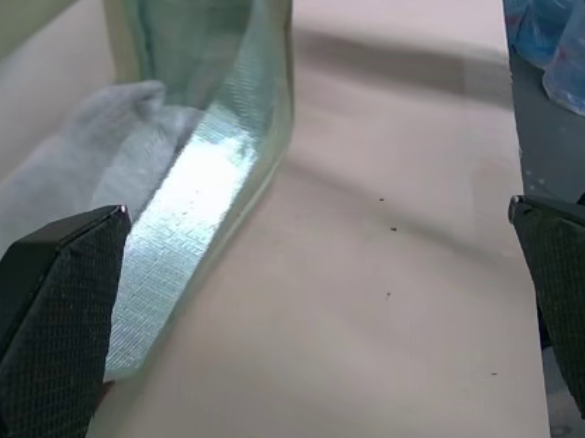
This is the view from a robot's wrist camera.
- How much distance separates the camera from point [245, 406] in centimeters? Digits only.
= 20.1
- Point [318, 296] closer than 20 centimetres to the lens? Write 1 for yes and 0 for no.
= 0
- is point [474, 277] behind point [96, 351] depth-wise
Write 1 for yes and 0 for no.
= 1
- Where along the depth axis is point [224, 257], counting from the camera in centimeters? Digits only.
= 24.7
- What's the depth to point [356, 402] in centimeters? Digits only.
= 20.6
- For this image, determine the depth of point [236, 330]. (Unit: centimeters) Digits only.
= 22.3
